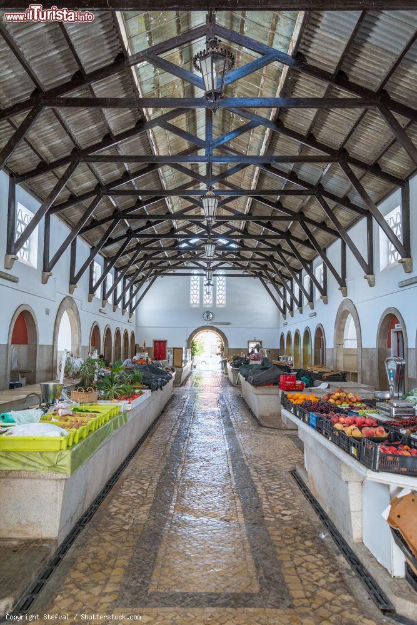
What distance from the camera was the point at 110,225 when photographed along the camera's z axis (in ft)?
42.7

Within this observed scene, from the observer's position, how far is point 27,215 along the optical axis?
9.66m

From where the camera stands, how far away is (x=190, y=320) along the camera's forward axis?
81.1 ft

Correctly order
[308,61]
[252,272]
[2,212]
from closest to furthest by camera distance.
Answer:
[308,61], [2,212], [252,272]

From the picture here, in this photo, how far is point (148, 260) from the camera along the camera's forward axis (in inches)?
771

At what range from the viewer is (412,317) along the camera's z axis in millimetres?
8125

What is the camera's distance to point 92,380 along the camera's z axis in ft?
21.6

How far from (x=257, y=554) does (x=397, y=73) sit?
21.5 ft

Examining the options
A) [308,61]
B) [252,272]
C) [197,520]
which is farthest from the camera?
[252,272]

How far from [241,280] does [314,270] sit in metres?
8.67

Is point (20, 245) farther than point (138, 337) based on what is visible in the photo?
No

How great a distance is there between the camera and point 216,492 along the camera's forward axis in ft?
15.9

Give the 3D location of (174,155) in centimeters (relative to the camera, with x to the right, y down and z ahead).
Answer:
(-72, -333, 899)

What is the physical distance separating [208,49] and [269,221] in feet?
36.0

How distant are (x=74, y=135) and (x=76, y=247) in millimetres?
4881

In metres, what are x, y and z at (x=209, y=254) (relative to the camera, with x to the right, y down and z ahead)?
(0.02, -1.54, 11.13)

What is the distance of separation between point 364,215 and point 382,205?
851mm

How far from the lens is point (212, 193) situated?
7.56 meters

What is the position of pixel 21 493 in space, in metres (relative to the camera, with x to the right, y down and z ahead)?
(-1.48, 1.43, 3.34)

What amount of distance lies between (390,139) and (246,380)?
658cm

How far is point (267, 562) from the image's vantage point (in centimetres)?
327

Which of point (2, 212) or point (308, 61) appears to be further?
point (2, 212)

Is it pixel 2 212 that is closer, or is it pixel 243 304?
pixel 2 212
